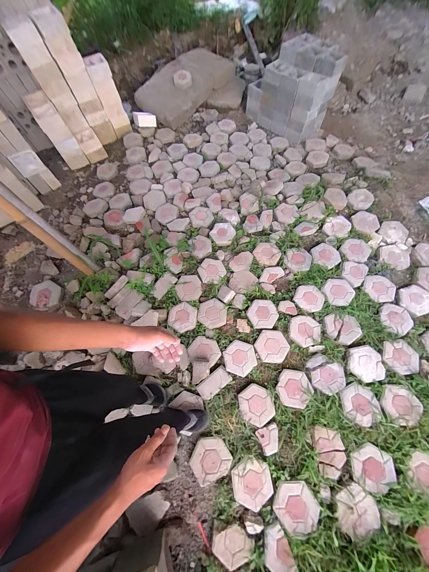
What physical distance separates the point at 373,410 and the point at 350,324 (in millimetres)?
484

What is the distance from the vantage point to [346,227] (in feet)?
5.40

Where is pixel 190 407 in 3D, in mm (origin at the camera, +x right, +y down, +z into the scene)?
(-137, 704, 1164)

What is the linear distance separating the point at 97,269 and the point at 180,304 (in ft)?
2.37

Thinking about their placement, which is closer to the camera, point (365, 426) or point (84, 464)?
point (84, 464)

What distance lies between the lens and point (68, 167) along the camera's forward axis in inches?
80.52

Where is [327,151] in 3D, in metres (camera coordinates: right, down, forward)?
(1.252, -1.483, 2.220)

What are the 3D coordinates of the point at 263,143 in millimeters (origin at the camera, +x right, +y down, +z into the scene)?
(562, -1654, 2328)

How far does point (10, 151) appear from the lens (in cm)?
156.6

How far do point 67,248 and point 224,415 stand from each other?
4.665 ft

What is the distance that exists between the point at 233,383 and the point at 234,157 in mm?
2224

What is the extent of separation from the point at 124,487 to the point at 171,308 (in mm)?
1116

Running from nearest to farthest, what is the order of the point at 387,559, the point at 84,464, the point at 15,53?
1. the point at 84,464
2. the point at 387,559
3. the point at 15,53

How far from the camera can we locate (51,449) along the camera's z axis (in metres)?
0.39

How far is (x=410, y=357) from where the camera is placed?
121.8 centimetres

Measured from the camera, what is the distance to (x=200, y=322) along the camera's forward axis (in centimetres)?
140.8

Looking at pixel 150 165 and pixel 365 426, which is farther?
pixel 150 165

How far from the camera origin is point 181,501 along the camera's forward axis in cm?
102.2

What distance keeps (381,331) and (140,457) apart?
153.2 cm

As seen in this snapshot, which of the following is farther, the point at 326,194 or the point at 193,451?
the point at 326,194

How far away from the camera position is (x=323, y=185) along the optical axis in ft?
6.11

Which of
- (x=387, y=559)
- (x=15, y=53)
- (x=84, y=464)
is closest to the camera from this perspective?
(x=84, y=464)

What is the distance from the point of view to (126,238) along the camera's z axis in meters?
1.70
